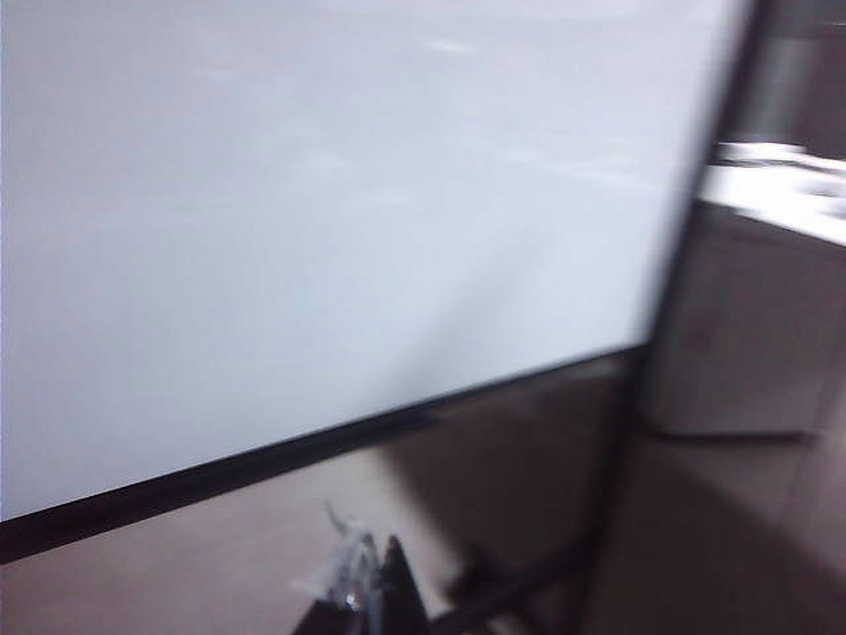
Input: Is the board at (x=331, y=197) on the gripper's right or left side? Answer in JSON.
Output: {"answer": "left"}
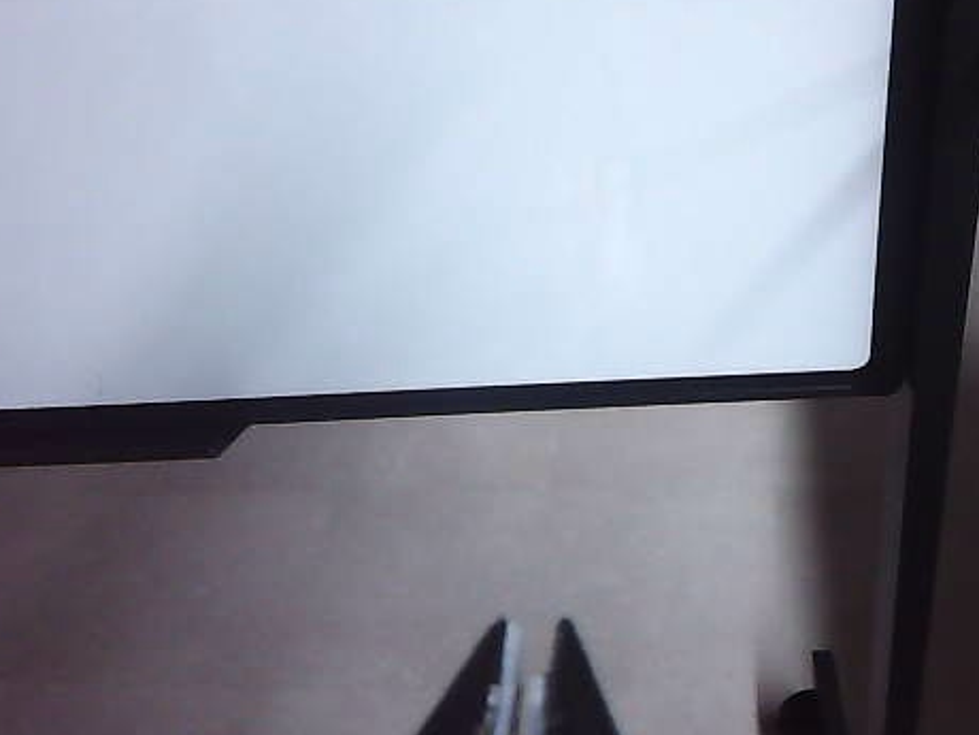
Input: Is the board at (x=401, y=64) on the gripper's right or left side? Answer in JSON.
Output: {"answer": "left"}
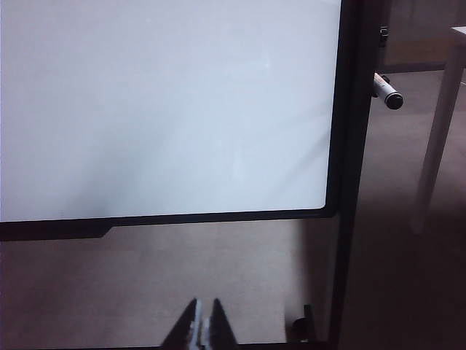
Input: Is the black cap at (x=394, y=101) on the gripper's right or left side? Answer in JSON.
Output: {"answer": "right"}
